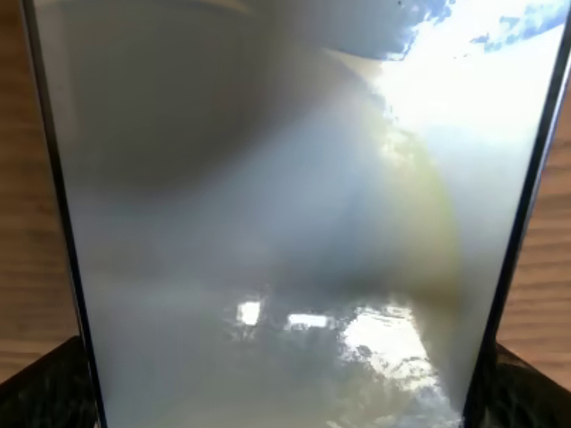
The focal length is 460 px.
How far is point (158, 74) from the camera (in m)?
0.064
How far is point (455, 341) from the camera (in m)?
0.080
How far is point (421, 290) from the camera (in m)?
0.075
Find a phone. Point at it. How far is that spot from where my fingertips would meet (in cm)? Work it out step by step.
Where the fingertips would meet: pixel (288, 363), depth ≈ 9.5 cm
Phone: pixel (301, 90), depth ≈ 6.3 cm
Ahead = object depth − fingertip depth = 6.3 − 9.5 = -3.2 cm
Right of the fingertips ≈ 0.2 cm
Down from the fingertips ≈ -4.9 cm
Distance = √(ahead² + right² + down²) = √((-3.2)² + 0.2² + (-4.9)²) = 5.9 cm
